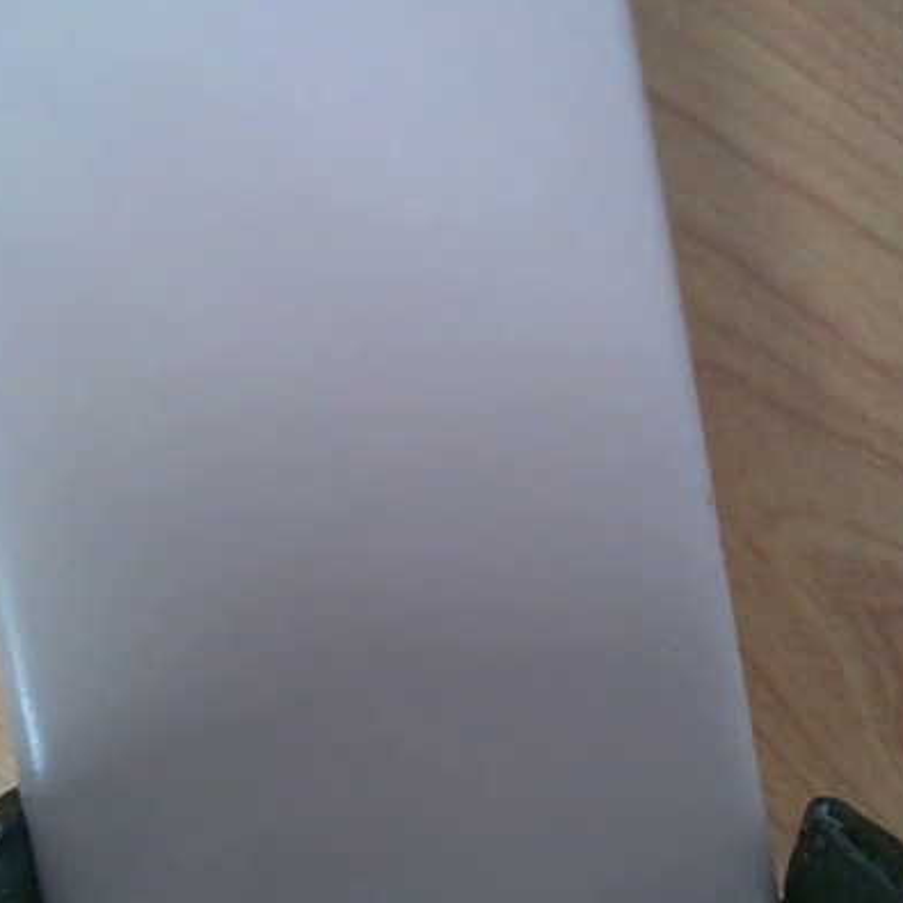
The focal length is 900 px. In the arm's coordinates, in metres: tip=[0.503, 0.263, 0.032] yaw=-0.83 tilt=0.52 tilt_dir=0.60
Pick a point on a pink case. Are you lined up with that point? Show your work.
Pink case: pixel (298, 259)
Where the gripper would land: (436, 823)
Gap right in the picture ≈ -0.013 m
Gap up in the picture ≈ 0.057 m
Picture right, in the arm's axes = (cos(yaw), sin(yaw)) = (cos(-0.83), sin(-0.83)) = (0.675, -0.738)
Picture up, in the arm's axes = (-sin(yaw), cos(yaw)) = (0.738, 0.675)
Move = gap right × picture right + gap up × picture up = -0.013 × (0.675, -0.738) + 0.057 × (0.738, 0.675) = (0.033, 0.048) m
Target = tip + move = (0.503, 0.263) + (0.033, 0.048) = (0.536, 0.311) m
Length of the move = √(0.033² + 0.048²) = 0.058 m
Lined up (within 0.02 m)? 0.058 ≥ 0.02, so no
